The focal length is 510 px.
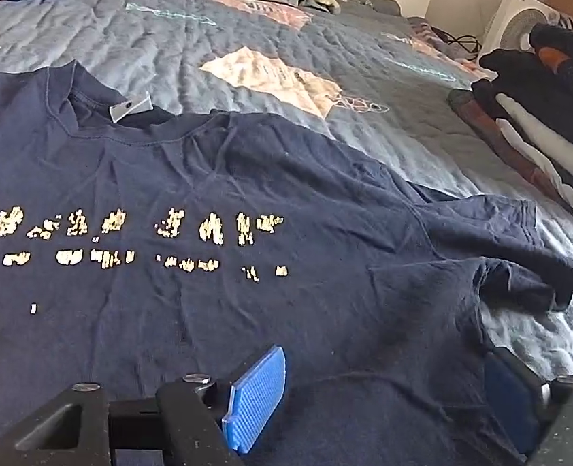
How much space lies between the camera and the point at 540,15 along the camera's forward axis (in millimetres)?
1575

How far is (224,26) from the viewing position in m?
0.91

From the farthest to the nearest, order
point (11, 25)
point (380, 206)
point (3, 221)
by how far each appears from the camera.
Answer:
point (11, 25) → point (380, 206) → point (3, 221)

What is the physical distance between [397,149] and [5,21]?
610 millimetres

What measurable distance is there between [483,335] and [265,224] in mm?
173

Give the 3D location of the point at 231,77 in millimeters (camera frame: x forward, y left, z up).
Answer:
(676, 80, 211)

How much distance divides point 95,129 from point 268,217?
0.578 feet

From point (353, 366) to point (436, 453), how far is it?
0.225 feet

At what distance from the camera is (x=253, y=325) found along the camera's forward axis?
0.29 m

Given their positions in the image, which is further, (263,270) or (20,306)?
(263,270)

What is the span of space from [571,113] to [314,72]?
411 millimetres

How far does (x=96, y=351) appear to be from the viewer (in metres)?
0.24

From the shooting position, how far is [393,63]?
1.02 meters

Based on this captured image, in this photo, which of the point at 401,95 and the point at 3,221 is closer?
the point at 3,221

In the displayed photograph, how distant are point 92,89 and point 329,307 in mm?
322

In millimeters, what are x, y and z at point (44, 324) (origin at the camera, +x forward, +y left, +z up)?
(245, 130, -47)

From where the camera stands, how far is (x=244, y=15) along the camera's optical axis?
1.02m

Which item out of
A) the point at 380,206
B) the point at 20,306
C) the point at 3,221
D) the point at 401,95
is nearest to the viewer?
the point at 20,306

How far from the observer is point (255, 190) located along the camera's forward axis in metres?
0.41

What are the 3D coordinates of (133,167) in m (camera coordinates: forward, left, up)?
(0.383, 0.121, 0.050)

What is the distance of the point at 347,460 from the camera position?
23.0 cm

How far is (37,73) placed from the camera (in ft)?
1.38

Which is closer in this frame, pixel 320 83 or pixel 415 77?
pixel 320 83
